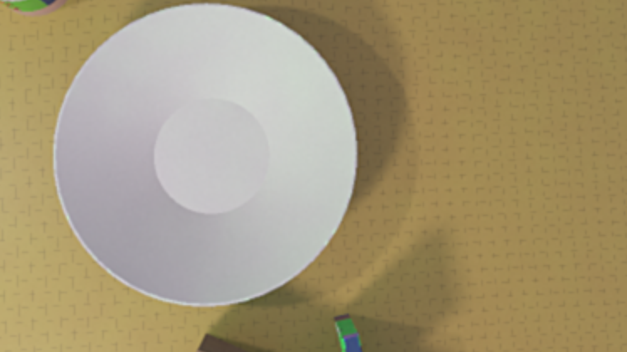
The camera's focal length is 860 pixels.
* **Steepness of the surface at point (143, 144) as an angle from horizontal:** 40°
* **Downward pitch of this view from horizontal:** 88°
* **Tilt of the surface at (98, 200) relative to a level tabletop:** 41°
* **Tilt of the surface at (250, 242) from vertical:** 49°
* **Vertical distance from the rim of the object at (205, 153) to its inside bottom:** 4.3 cm
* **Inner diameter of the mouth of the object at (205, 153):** 17.1 cm
